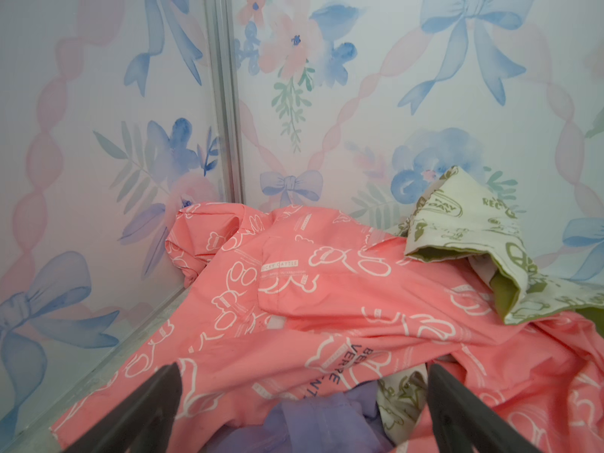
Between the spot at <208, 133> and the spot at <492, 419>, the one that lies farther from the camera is the spot at <208, 133>.
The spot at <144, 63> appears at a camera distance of 343 mm.
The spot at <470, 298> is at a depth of 194 mm.
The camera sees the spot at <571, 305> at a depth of 185 mm.
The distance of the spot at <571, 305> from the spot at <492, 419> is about 191 mm.
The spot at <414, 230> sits 241 mm from the camera.
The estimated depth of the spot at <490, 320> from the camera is 188 mm.
